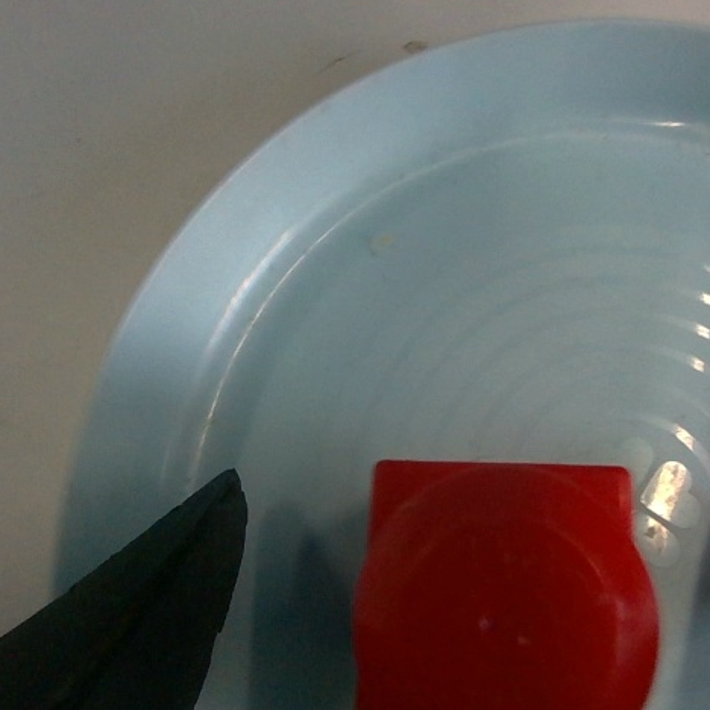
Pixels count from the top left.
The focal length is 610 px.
Looking through the wrist camera, the vertical separation between the gripper's forward line and the pale blue dish is 1.7 centimetres up.
Along the tool axis, the pale blue dish sits beyond the tool tip by 2.5 centimetres.
The separation between the fingertips and the red block measures 3.6 centimetres.
With the gripper as reference, the pale blue dish sits to the left.
